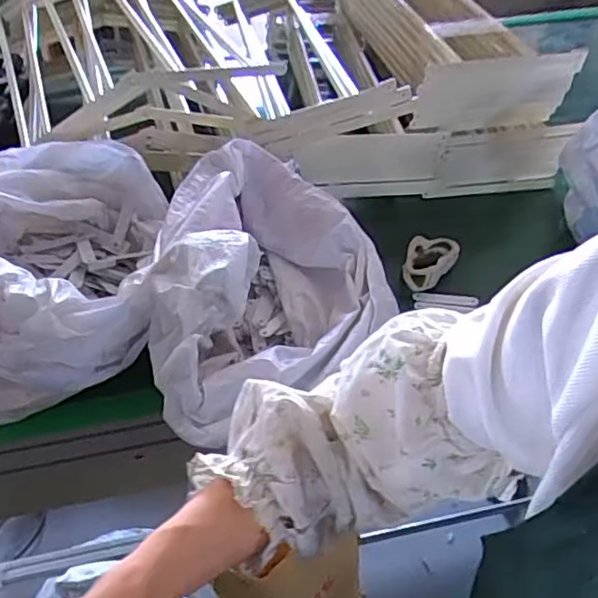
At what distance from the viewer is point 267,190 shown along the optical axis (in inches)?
34.15

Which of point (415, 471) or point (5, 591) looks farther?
point (5, 591)

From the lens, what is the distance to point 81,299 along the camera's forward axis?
25.22 inches

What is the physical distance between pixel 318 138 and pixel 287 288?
0.278 metres

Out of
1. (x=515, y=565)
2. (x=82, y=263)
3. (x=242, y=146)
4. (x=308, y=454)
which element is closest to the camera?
(x=515, y=565)

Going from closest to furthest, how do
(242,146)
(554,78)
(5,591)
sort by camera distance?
(242,146) < (554,78) < (5,591)

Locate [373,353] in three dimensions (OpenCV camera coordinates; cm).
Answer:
(4.2, 3.2, 35.0)

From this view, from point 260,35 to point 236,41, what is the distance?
61mm

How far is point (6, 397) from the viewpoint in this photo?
2.245 ft

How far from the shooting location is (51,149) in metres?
0.810

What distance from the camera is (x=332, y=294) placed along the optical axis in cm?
79.8

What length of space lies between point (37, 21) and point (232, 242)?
1066 mm

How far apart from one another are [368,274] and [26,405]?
0.444 meters

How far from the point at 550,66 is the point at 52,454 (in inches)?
35.01

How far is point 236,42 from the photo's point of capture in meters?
1.565

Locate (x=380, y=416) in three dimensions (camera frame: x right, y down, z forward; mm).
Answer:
(45, 66, 343)

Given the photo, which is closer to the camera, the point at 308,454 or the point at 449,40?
the point at 308,454

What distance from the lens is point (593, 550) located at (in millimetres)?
220

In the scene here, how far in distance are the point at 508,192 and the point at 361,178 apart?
27.2cm

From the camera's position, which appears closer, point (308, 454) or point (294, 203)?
point (308, 454)

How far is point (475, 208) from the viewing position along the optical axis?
1138 mm

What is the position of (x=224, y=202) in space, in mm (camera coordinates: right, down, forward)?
(-94, -118, 768)

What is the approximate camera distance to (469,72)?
928mm
